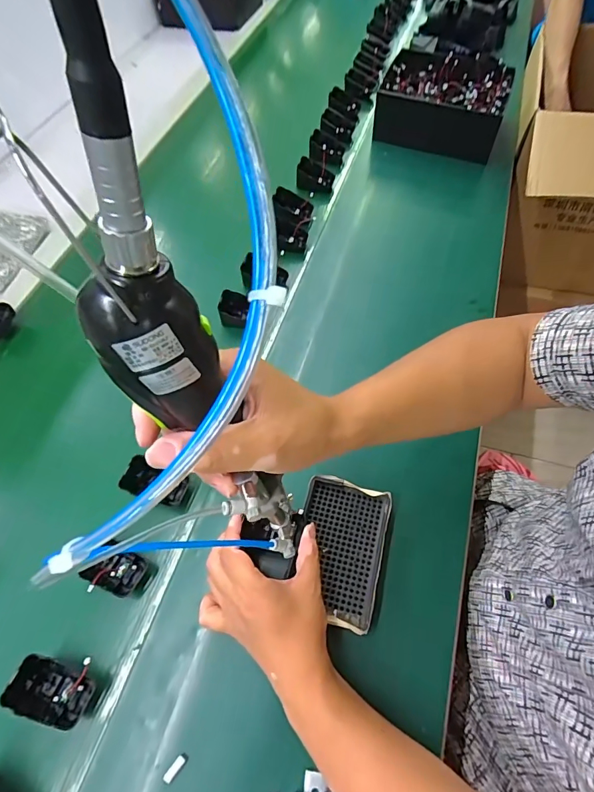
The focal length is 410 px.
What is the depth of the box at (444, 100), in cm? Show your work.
Edge pixels: (379, 88), (503, 115)
True size ≈ 25.5 cm
Size in the image = √((503 - 379)² + (115 - 88)²) = 127 px
Depth = focal length · true size / size in the image = 410 · 25.5 / 127 = 82.3 cm
